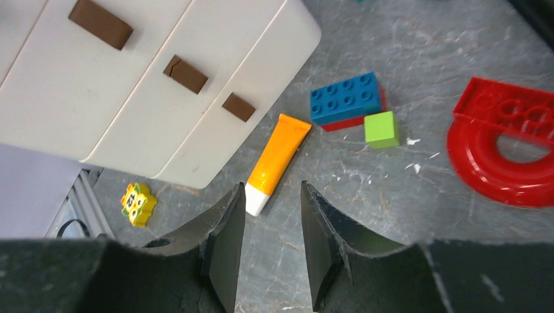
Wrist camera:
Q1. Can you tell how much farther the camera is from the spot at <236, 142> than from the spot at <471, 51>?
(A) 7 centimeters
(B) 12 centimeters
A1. (B) 12 centimeters

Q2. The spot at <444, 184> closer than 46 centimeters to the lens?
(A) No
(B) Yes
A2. (B) Yes

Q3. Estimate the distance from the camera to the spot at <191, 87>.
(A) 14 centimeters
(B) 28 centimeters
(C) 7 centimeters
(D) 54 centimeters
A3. (B) 28 centimeters

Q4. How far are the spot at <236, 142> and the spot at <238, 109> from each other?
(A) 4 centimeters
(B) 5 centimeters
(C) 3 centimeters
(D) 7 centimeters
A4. (B) 5 centimeters

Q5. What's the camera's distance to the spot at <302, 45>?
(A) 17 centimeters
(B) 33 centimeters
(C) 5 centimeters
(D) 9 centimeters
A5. (B) 33 centimeters

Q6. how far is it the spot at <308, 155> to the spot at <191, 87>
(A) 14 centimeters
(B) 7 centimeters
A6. (A) 14 centimeters

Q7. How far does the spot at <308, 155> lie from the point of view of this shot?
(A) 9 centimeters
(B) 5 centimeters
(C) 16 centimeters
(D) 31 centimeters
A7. (D) 31 centimeters

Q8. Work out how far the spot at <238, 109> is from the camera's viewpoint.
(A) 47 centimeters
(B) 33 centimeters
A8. (B) 33 centimeters

